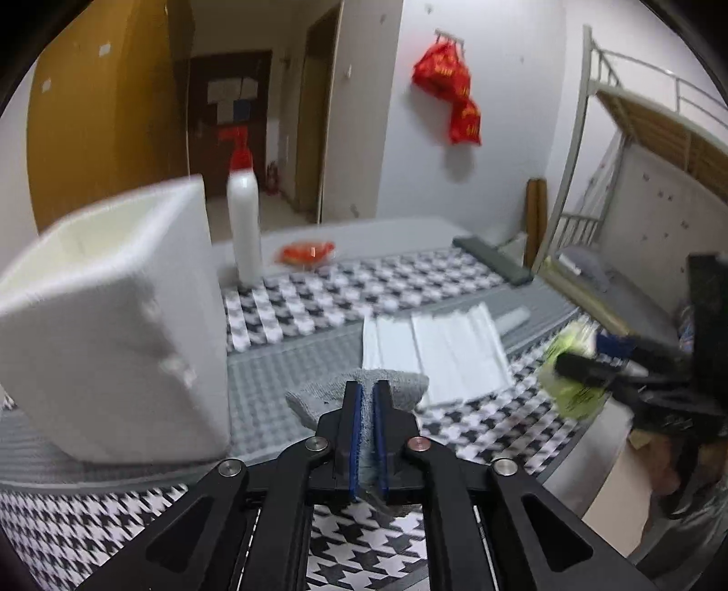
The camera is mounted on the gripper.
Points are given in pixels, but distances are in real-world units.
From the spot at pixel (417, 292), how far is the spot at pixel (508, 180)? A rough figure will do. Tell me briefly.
Around 1872 mm.

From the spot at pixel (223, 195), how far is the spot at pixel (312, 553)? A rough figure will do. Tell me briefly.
Around 3942 mm.

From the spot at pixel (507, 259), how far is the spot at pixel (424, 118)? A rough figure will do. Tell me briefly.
Around 1132 mm.

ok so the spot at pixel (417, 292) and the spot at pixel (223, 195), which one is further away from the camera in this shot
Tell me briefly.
The spot at pixel (223, 195) lies farther out.

